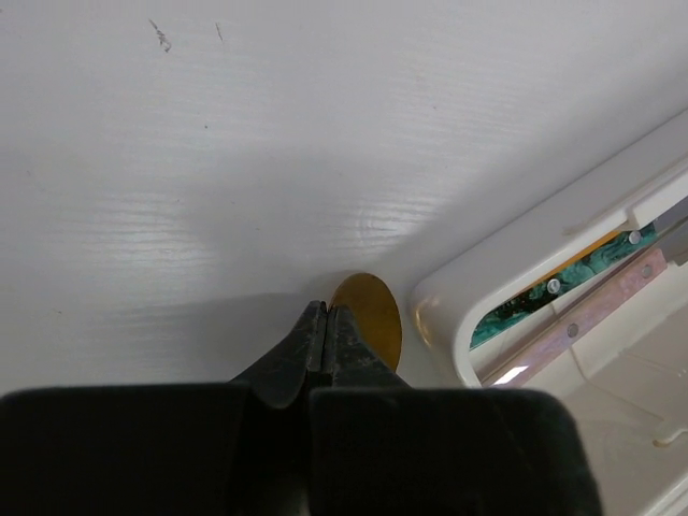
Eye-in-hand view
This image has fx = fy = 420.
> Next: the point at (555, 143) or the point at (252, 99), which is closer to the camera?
The point at (252, 99)
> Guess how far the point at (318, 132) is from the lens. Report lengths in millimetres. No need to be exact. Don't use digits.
One hundred fifty-seven millimetres
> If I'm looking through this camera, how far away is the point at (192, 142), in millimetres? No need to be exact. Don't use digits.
One hundred forty-six millimetres
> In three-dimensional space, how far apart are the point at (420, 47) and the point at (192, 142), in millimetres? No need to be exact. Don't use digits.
Ninety-five millimetres
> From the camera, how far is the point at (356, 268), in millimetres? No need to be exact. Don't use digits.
One hundred sixty-four millimetres
